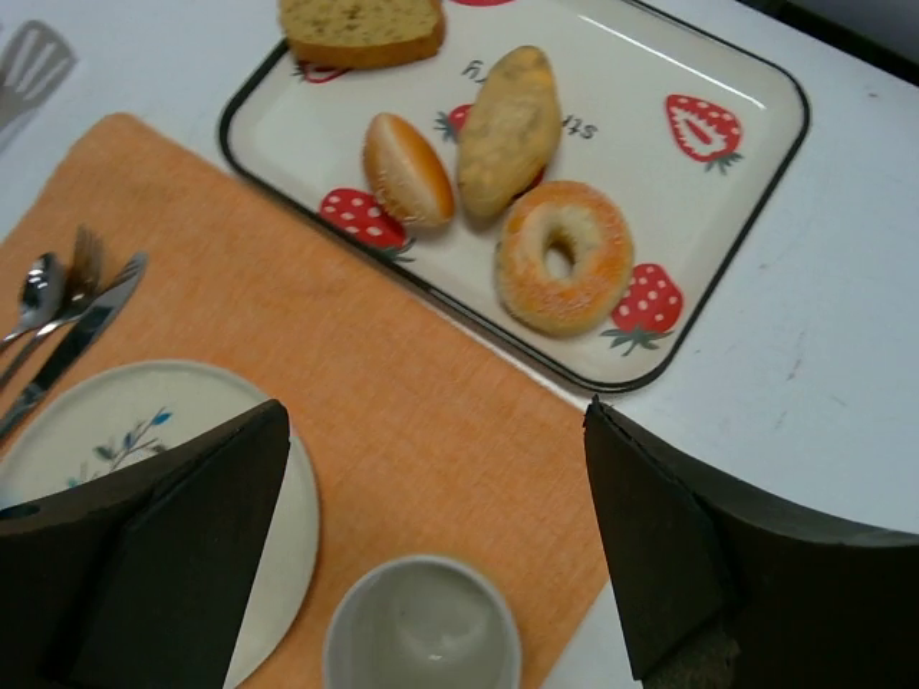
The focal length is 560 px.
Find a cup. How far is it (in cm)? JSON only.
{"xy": [422, 623], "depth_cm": 31.5}
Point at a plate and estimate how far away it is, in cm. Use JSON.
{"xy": [684, 125], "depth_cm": 39.1}
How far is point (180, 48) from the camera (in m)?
0.435
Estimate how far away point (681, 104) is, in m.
0.396
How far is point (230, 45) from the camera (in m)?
0.433
